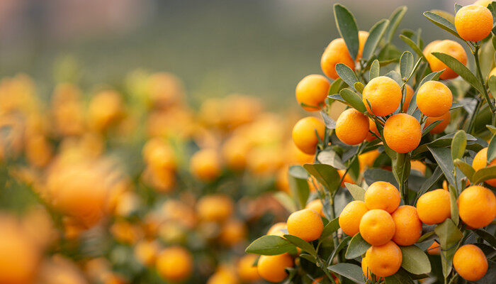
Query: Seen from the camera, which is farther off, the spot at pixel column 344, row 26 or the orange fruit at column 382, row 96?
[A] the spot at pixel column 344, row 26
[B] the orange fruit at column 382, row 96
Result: A
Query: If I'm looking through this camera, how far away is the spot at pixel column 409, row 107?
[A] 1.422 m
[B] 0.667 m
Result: B
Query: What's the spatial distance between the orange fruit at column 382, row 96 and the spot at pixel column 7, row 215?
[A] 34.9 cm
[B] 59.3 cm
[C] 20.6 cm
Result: A
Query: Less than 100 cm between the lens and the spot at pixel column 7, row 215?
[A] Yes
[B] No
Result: A
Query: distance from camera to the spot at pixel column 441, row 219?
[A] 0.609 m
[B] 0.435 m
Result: A
